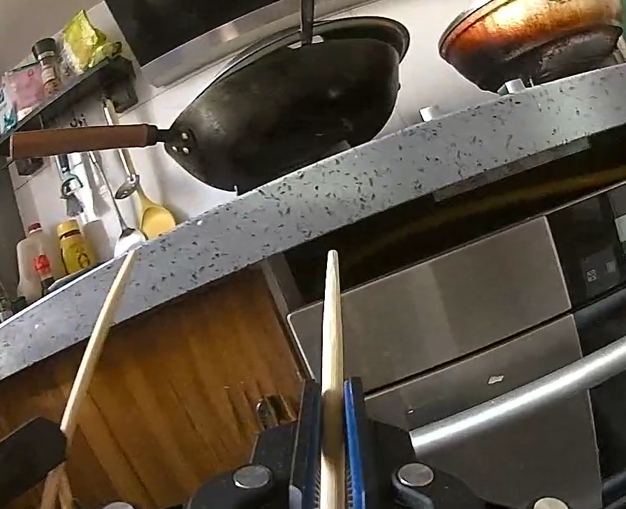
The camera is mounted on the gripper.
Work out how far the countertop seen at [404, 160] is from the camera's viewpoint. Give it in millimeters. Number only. 258
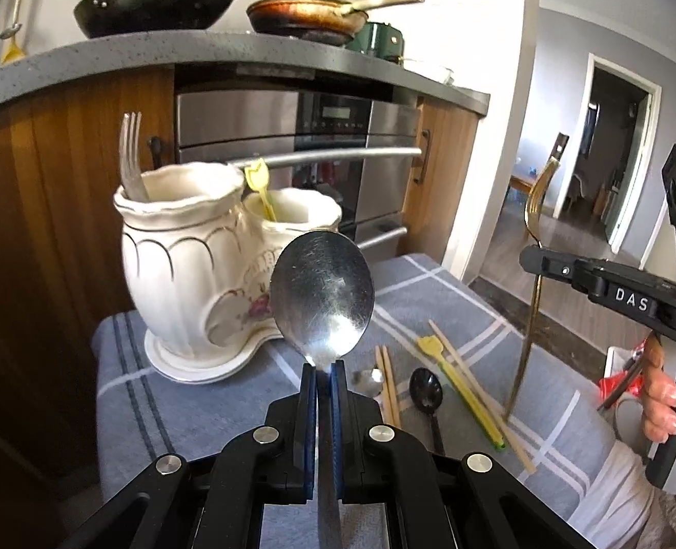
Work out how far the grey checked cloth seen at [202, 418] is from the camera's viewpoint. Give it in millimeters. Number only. 203
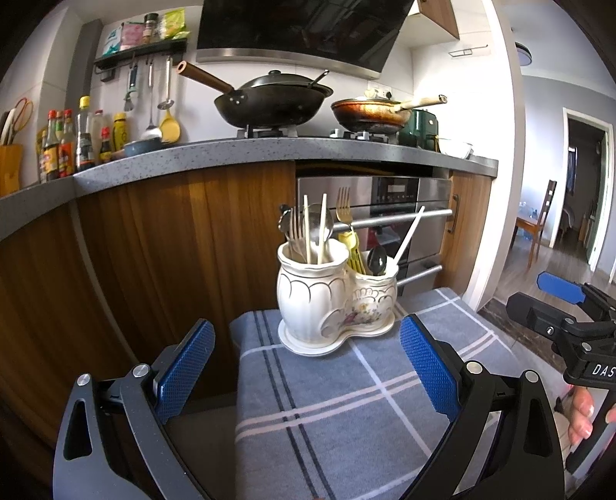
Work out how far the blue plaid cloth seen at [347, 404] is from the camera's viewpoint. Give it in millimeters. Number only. 249
